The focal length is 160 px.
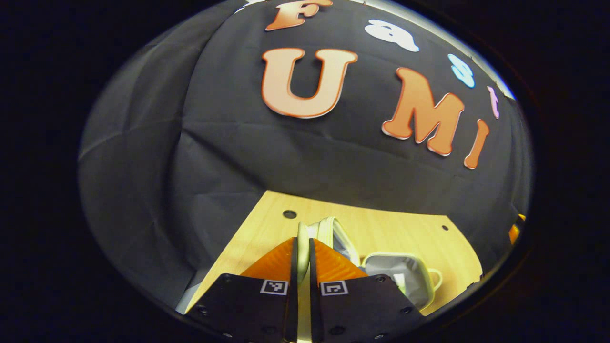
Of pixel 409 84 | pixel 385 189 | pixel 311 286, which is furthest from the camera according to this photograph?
pixel 385 189

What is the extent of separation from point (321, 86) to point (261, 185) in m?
0.575

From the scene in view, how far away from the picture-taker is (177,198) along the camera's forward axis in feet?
1.754

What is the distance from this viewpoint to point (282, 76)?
449 millimetres

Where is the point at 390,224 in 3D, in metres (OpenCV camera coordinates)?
(0.407, 0.271, 0.604)

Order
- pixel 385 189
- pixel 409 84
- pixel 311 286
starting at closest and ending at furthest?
pixel 311 286, pixel 409 84, pixel 385 189

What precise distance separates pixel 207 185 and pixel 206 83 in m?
0.541

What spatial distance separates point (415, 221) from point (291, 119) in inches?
32.89

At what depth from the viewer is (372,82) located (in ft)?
1.321

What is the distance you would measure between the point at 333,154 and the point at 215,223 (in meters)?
0.718

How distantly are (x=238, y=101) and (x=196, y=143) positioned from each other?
0.924 ft

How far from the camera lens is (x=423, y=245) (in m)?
0.448

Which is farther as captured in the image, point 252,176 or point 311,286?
point 252,176

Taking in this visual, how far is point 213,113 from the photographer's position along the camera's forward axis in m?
0.508

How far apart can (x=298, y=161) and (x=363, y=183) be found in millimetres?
304

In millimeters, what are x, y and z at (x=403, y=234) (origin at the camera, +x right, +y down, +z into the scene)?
(448, 309, 531)

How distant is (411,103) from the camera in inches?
15.75

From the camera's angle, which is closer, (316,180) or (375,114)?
(375,114)

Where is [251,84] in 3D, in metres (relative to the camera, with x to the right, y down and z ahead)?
(-0.208, -0.402, 0.479)

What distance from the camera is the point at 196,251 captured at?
24.84 inches

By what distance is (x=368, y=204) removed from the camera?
0.681 m

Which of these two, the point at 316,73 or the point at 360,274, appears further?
the point at 316,73

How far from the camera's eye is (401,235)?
1.738 ft
